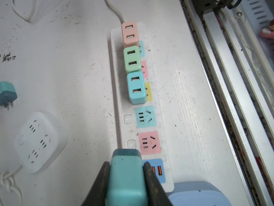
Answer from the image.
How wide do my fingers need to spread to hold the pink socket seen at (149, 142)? 0.033 m
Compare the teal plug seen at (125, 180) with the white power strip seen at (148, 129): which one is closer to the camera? the teal plug
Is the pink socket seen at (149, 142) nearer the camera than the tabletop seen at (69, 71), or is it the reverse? the pink socket
